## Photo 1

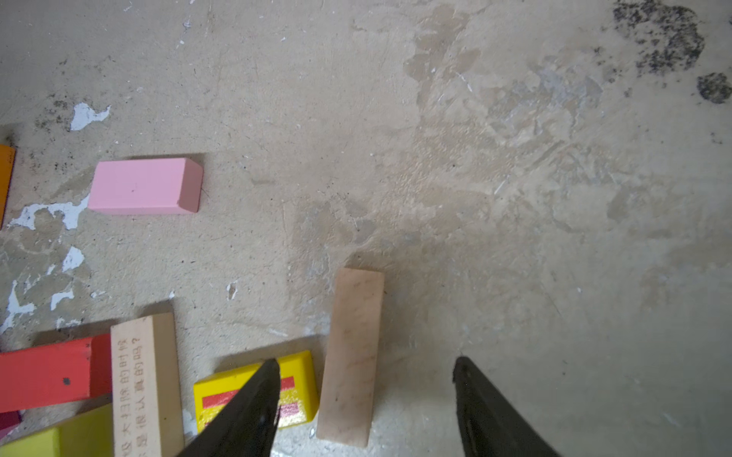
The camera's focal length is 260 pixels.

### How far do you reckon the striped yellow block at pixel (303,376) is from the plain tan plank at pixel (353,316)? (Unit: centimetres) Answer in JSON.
{"value_cm": 3.6}

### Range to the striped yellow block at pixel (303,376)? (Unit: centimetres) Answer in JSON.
{"value_cm": 12.7}

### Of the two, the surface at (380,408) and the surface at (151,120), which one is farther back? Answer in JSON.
{"value": "surface at (151,120)"}

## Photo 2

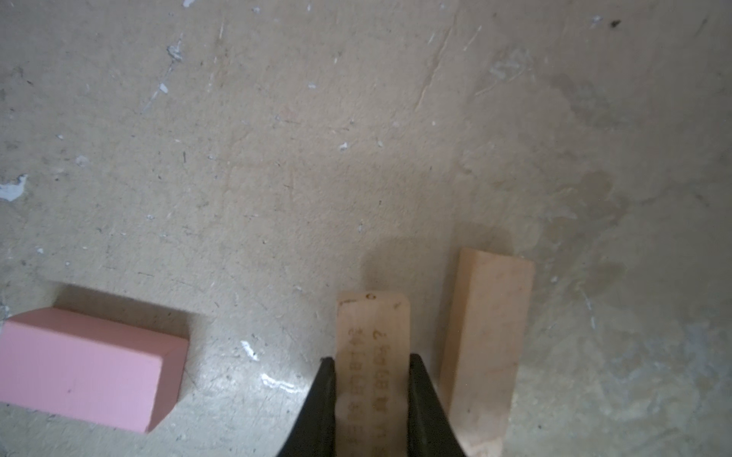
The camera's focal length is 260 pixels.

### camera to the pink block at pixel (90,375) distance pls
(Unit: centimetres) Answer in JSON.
{"value_cm": 9.5}

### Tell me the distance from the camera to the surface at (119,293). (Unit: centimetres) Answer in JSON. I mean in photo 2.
{"value_cm": 11.0}

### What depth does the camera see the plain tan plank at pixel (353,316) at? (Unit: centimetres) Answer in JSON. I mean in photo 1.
{"value_cm": 13.0}

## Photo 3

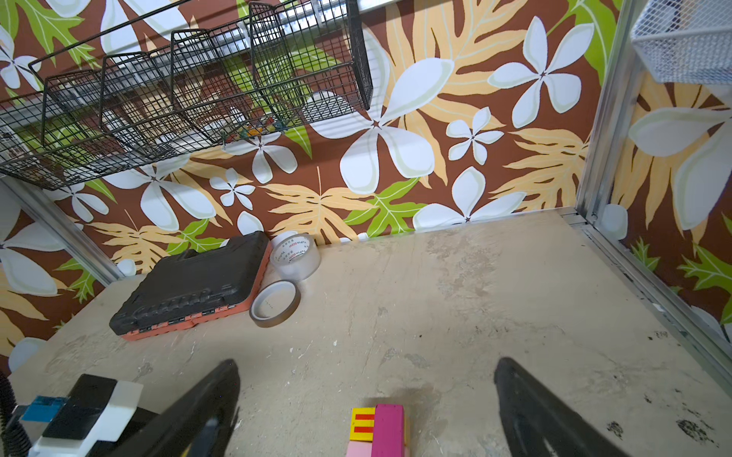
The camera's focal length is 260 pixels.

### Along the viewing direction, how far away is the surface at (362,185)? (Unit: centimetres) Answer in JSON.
{"value_cm": 53.9}

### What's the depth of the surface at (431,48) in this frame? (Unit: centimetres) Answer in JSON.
{"value_cm": 39.9}

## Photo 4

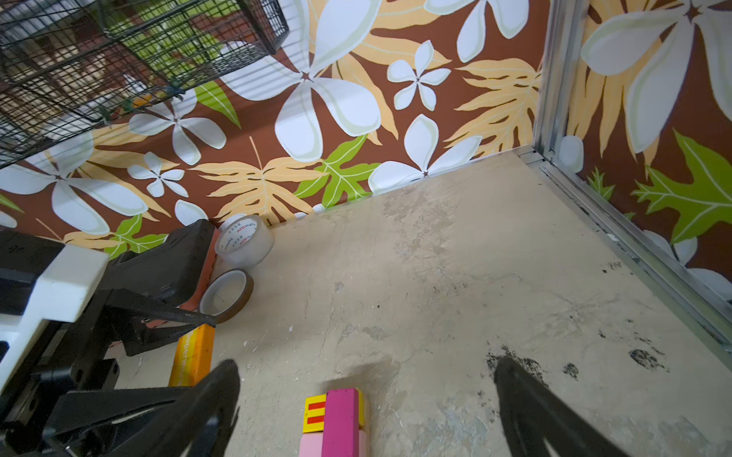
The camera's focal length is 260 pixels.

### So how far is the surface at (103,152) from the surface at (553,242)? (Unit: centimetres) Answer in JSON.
{"value_cm": 73.0}

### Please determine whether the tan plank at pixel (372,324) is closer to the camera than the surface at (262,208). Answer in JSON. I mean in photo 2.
{"value": true}

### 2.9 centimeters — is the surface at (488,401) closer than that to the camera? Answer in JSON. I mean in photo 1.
{"value": false}

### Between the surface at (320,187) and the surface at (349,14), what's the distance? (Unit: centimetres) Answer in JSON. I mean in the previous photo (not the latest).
{"value_cm": 29.0}

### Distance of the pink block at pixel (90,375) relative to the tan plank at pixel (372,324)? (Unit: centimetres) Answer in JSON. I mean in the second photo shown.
{"value_cm": 10.8}

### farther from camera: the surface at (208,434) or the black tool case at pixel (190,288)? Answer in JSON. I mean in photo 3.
{"value": "black tool case at pixel (190,288)"}

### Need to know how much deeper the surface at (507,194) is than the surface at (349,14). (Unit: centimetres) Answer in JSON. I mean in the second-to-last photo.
{"value_cm": 18.9}

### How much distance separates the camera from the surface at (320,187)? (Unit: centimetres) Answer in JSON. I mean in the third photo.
{"value_cm": 54.9}

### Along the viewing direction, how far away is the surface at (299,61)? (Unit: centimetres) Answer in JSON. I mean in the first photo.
{"value_cm": 17.7}

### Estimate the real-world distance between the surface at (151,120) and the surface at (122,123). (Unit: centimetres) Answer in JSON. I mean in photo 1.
{"value_cm": 2.2}

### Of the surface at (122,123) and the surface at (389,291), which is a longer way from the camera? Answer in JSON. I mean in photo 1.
{"value": "surface at (122,123)"}

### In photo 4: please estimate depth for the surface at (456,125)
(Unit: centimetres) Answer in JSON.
{"value_cm": 46.6}

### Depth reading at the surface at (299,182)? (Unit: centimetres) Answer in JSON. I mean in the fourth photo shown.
{"value_cm": 52.0}

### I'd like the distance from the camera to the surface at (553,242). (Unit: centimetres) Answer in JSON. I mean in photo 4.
{"value_cm": 32.6}

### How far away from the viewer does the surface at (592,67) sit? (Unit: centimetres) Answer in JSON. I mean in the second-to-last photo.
{"value_cm": 39.6}

